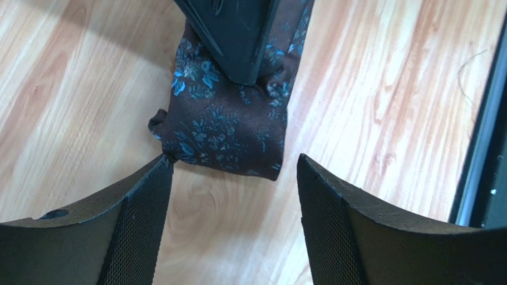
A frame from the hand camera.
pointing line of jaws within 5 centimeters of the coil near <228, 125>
yes
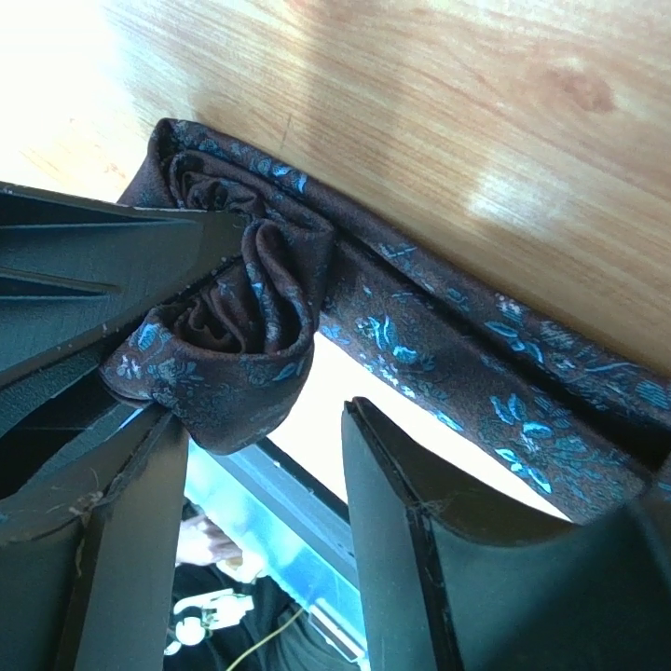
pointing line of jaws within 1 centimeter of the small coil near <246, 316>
no
